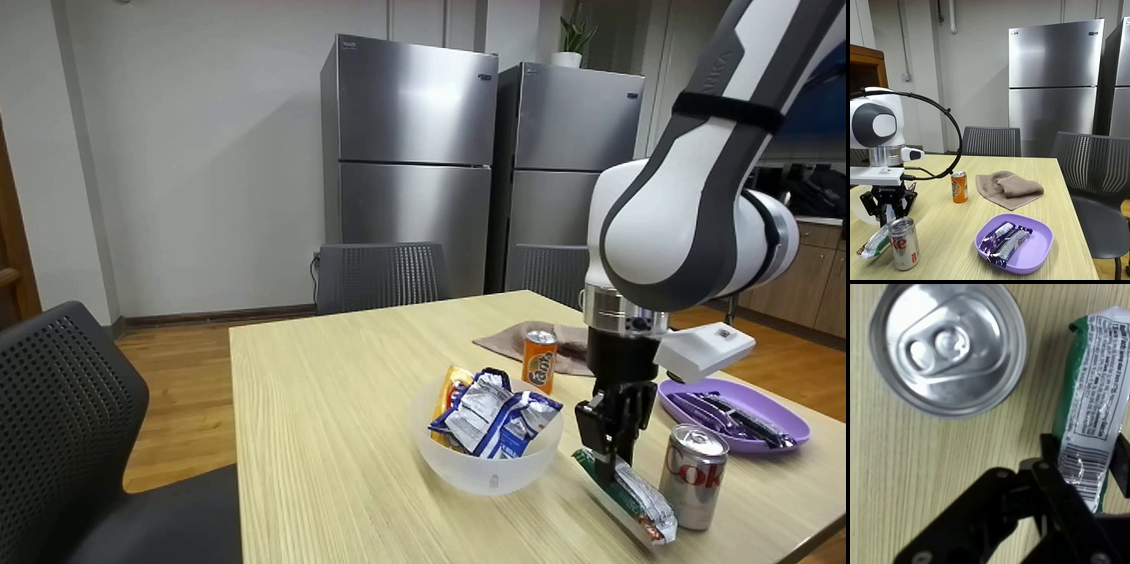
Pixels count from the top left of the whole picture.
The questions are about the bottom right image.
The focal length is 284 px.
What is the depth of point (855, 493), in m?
0.222
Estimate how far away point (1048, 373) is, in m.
0.207
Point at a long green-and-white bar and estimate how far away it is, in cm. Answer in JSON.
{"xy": [1104, 377], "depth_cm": 14.2}
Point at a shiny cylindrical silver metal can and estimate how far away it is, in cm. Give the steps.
Position in the image: (950, 346)
Edge pixels: (871, 351), (1027, 351)
Apparent size = 1027 - 871 = 156 px
Real size ≈ 5.4 cm
Depth = focal length · real size / apparent size = 284 · 5.4 / 156 = 9.8 cm
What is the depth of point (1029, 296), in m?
0.193
